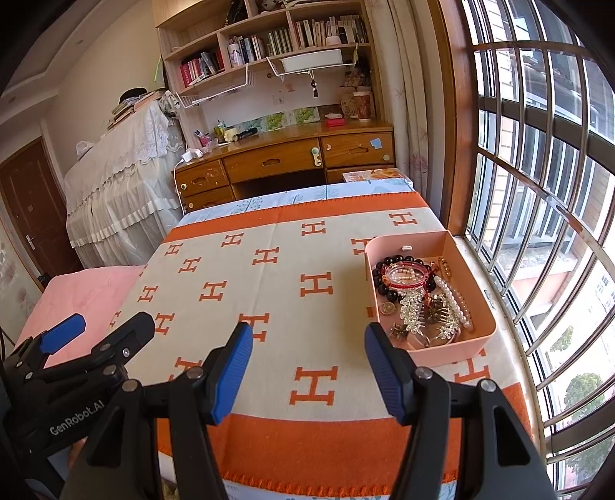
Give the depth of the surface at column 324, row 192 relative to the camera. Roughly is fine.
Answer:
57 cm
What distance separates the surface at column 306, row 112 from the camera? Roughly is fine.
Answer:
131 cm
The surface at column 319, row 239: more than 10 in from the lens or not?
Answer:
yes
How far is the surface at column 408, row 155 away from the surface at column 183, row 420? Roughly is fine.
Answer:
116 cm
